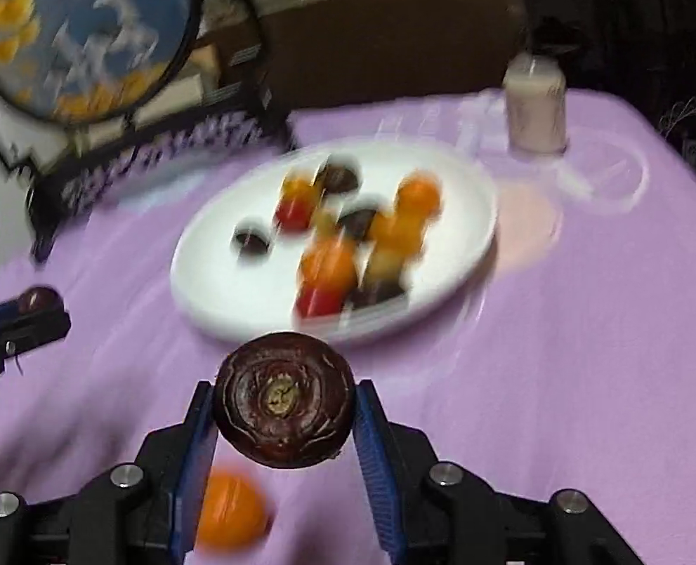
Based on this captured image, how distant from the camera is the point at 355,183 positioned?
15.49 inches

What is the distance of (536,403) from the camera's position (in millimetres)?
206

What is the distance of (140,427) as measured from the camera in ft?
0.801

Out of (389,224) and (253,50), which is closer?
(389,224)

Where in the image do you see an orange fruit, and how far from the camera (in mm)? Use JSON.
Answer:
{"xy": [231, 511], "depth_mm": 168}

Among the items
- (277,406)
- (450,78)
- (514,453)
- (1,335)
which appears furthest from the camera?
(450,78)

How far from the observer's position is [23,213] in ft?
3.781

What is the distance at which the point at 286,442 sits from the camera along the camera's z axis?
0.345 feet

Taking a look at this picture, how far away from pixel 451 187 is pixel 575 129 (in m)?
0.210

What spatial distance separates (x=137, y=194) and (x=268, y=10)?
0.813 m

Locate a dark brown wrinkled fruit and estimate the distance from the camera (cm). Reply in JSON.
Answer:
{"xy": [284, 397], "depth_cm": 11.2}

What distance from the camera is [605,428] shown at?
18.3 cm

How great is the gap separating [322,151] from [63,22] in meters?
0.358

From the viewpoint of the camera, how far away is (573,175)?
35.8cm

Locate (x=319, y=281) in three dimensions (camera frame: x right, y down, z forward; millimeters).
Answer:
(-18, 0, 265)

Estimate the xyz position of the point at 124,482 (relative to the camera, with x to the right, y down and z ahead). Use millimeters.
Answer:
(-40, 38, 66)

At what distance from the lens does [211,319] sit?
260 millimetres

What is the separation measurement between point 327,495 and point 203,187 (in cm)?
42.7

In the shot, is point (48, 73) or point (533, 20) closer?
point (48, 73)
